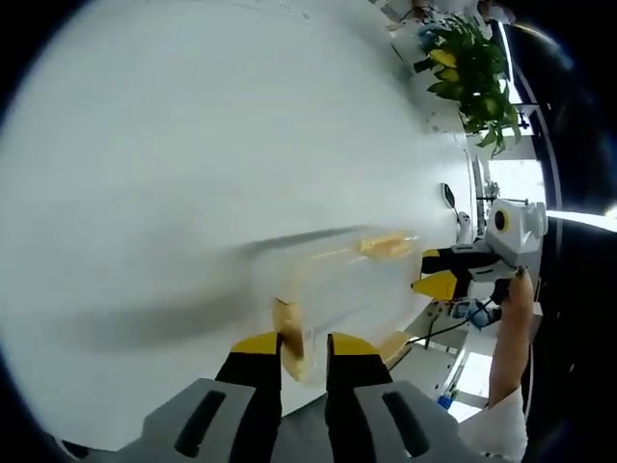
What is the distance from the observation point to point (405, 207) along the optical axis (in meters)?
0.314

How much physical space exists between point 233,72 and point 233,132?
7.0 cm

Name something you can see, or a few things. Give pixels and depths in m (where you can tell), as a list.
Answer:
- green potted plant (473, 68)
- yellow latch (289, 340): 0.101 m
- clear plastic food container (337, 280)
- white table (193, 146): 0.129 m

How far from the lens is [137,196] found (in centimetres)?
10.7

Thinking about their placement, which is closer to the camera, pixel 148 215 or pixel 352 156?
pixel 148 215

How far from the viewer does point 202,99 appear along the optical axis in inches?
4.98

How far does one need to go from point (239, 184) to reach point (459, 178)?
2.828 ft

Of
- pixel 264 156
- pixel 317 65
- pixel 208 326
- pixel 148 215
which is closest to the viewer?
pixel 148 215

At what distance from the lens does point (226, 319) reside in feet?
0.498

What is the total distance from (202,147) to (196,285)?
108 mm

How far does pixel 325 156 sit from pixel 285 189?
64 millimetres

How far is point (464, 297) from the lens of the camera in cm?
15.6

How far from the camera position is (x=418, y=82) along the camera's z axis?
14.06 inches

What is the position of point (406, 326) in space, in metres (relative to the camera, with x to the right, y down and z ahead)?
(0.210, 0.181, 0.356)

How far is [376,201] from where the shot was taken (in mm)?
262

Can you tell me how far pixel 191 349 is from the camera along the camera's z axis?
13.3 cm

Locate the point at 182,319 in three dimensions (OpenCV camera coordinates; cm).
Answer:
(-9.5, 6.3, 13.0)

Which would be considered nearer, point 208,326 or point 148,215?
point 148,215
